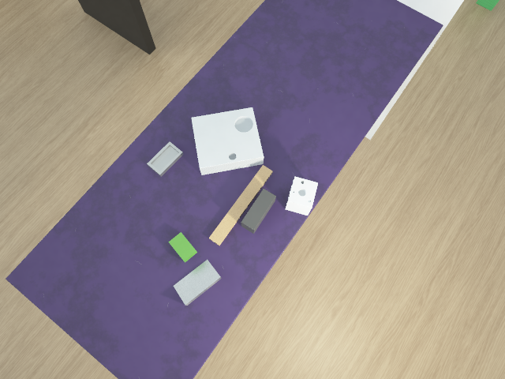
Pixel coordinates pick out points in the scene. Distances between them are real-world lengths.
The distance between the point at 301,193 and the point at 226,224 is 21.5 centimetres.
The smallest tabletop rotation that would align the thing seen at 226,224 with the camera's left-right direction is 55°.
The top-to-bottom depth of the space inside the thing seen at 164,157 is 0.8 centimetres.
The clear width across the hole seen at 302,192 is 2.1 centimetres.
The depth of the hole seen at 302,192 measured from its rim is 1.1 centimetres.
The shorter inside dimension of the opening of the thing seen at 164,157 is 3.7 centimetres.
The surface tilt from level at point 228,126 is 0°.
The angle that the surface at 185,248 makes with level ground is 0°.
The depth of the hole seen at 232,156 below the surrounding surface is 1.6 centimetres.
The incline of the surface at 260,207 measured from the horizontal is 0°.
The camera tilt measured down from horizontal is 71°.
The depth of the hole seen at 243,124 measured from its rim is 1.2 centimetres.
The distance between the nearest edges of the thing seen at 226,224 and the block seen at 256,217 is 1.3 centimetres.
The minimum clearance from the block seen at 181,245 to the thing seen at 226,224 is 4.6 centimetres.
